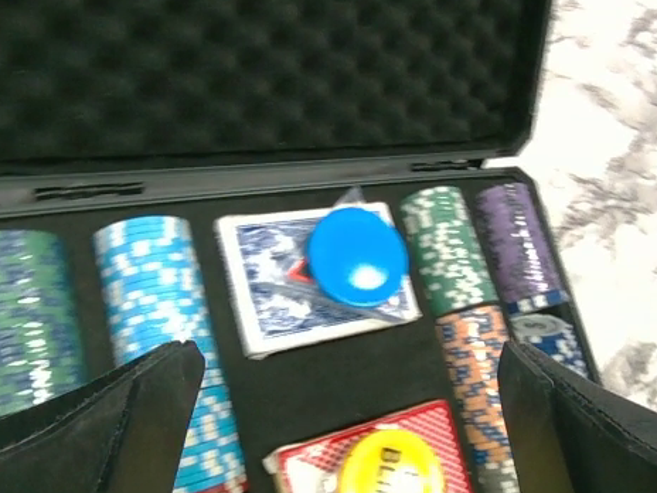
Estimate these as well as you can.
Q1. How wide is the blue disc near [356, 251], for grasping purposes, in millimeters? Return JSON.
A1. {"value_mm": 48}

Q2. If I'm looking through this camera, how far away is the yellow disc near [390, 476], in millimeters? Return JSON.
A2. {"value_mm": 238}

